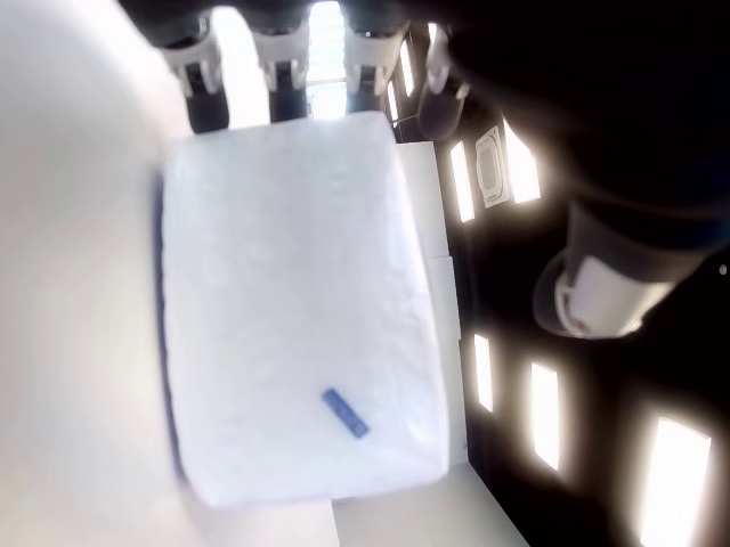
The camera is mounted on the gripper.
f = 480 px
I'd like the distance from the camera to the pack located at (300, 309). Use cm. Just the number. 11.1
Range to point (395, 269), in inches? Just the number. 4.5
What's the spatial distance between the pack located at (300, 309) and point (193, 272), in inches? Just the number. 1.1
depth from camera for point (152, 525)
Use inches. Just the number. 3.3
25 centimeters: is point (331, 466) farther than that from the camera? no
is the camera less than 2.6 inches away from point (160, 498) no
